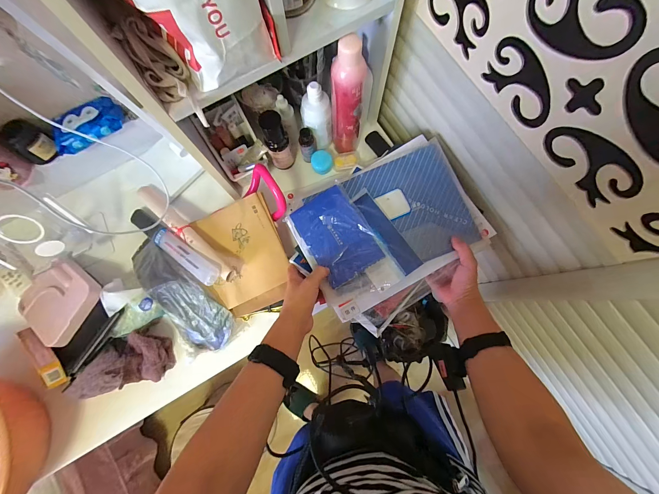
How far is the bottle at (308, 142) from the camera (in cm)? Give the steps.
Endpoints: (301, 128), (310, 162)
Real size ~ 7.7 cm
Size in the image = sqrt((310 - 301)**2 + (162 - 128)**2) = 35 px
Focal length ~ 280 px
Depth = focal length * real size / size in the image = 280 * 7.7 / 35 = 61.6 cm
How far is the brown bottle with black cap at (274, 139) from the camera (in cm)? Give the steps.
Endpoints: (266, 110), (286, 169)
Real size ~ 13.0 cm
Size in the image = sqrt((286 - 266)**2 + (169 - 110)**2) = 62 px
Depth = focal length * real size / size in the image = 280 * 13.0 / 62 = 58.7 cm
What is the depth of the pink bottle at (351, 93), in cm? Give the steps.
Endpoints: (349, 33), (349, 152)
Real size ~ 22.9 cm
Size in the image = 152 - 33 = 119 px
Depth = focal length * real size / size in the image = 280 * 22.9 / 119 = 53.9 cm
